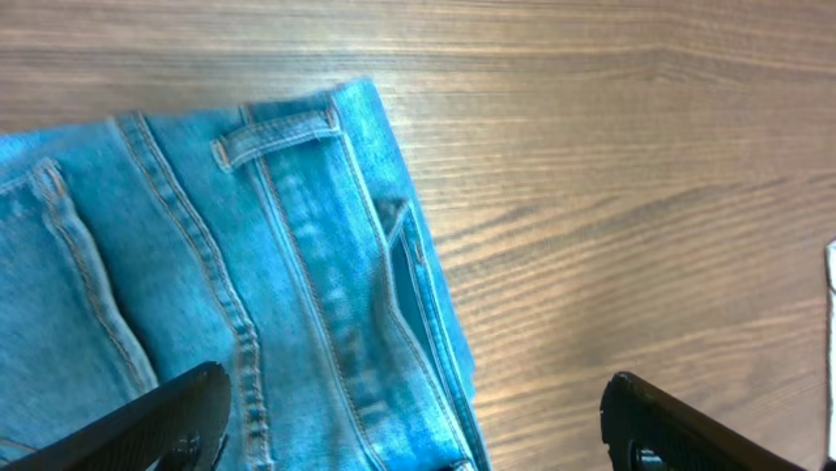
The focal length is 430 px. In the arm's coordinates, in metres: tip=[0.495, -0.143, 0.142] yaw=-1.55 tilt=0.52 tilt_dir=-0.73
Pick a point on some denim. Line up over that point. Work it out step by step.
Denim: at (216, 240)
Where the gripper would land: (319, 275)
Error right in the image ≈ -0.047 m
Error up in the image ≈ 0.025 m
Image right, in the arm's axes = (cos(yaw), sin(yaw)) = (cos(-1.55), sin(-1.55)) = (0.021, -1.000)
Image up, in the arm's axes = (-sin(yaw), cos(yaw)) = (1.000, 0.021)
Move = error right * image right + error up * image up = -0.047 * (0.021, -1.000) + 0.025 * (1.000, 0.021) = (0.024, 0.048) m
Target = tip + move = (0.495, -0.143) + (0.024, 0.048) = (0.519, -0.095) m
Distance to move = sqrt(0.024^2 + 0.048^2) = 0.054 m
Lined up before moving (within 0.02 m)? 0.054 >= 0.02, so no
